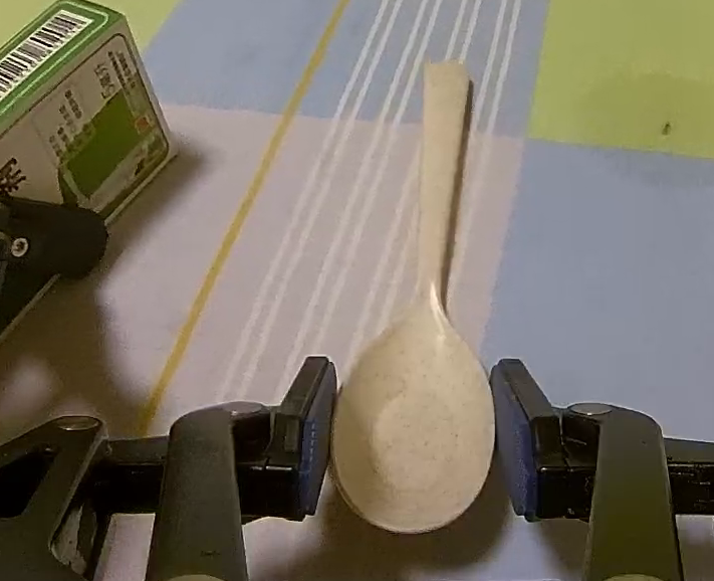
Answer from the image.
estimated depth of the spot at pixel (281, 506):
4.0 inches
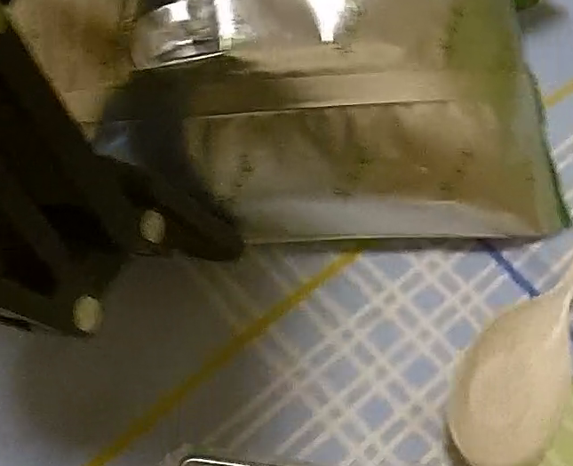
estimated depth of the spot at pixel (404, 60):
6.7 inches
